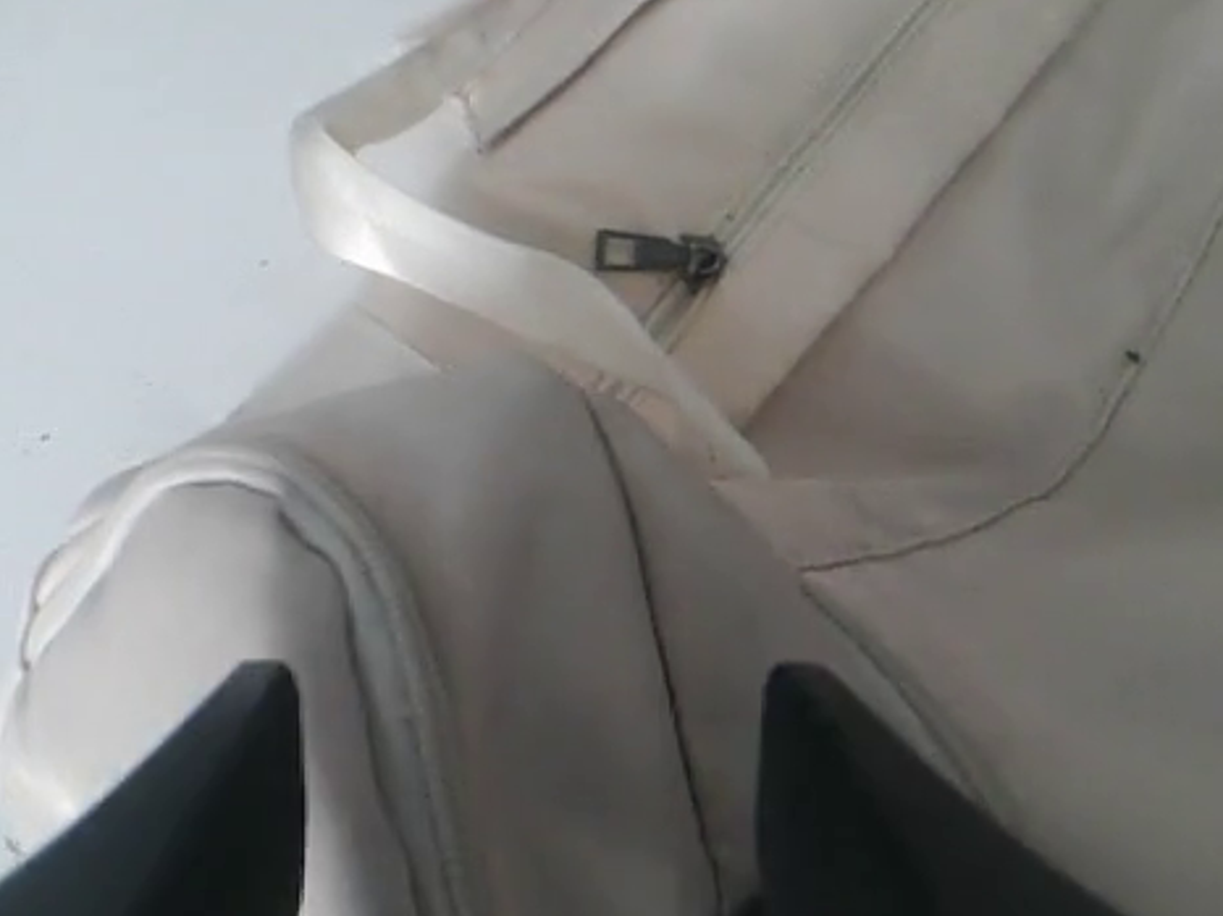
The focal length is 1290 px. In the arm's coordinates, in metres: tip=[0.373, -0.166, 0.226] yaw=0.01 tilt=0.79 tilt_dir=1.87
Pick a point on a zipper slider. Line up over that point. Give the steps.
Zipper slider: pixel (696, 258)
Spot straight below the gripper: (757, 872)
Offset right in the picture ≈ -0.004 m
Offset up in the picture ≈ 0.145 m
Picture right, in the arm's axes = (cos(yaw), sin(yaw)) = (cos(0.01), sin(0.01)) = (1.000, 0.010)
Picture up, in the arm's axes = (-sin(yaw), cos(yaw)) = (-0.010, 1.000)
Move = offset right * picture right + offset up * picture up = -0.004 * (1.000, 0.010) + 0.145 * (-0.010, 1.000) = (-0.005, 0.145) m
Target = tip + move = (0.373, -0.166) + (-0.005, 0.145) = (0.368, -0.021) m
Length of the move = sqrt((-0.005)^2 + 0.145^2) = 0.145 m
Lined up before the move (within 0.02 m)? 0.145 >= 0.02, so no
